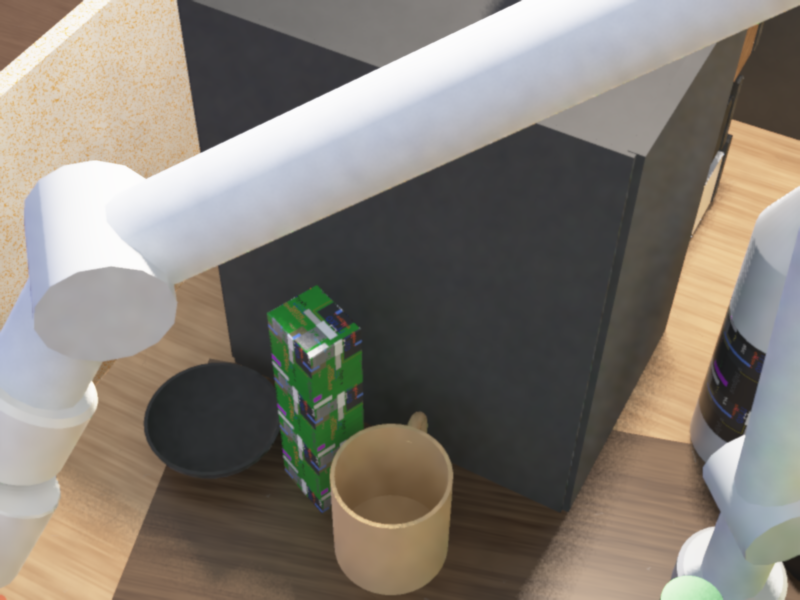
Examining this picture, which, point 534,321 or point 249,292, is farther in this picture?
point 249,292

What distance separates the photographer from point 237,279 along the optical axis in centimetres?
95.1

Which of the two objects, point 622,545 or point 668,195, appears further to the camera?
point 622,545

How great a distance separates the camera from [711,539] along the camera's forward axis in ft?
2.784

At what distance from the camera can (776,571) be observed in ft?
2.873

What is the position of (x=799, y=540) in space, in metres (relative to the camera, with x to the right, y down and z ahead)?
(0.260, 0.157, 0.785)

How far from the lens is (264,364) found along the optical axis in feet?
3.347

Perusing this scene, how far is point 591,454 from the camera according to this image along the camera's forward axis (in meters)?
0.939

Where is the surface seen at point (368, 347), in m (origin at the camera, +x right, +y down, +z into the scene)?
(-0.024, 0.036, 0.923)

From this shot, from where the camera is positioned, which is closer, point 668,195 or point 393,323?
point 668,195

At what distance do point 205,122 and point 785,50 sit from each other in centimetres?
62.5

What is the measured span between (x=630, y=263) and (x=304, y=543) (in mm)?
347

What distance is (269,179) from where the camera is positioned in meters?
0.491

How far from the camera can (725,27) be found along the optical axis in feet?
1.512

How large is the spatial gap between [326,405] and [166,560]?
19.1cm

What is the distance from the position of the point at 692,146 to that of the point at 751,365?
17.5 cm

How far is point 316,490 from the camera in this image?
3.036 feet
